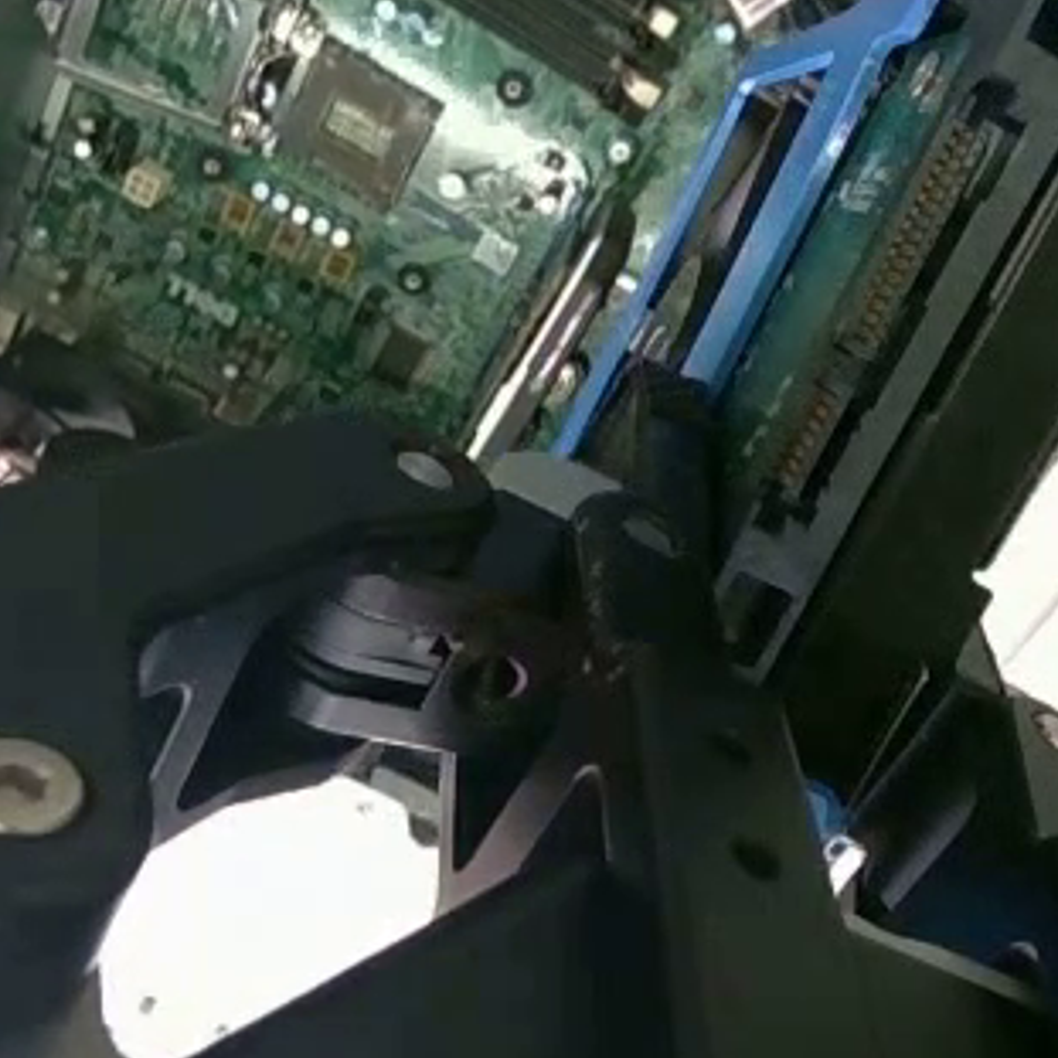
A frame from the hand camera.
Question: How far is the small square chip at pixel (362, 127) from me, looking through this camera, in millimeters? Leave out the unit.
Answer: 437

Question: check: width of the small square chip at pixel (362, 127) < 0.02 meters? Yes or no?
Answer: no

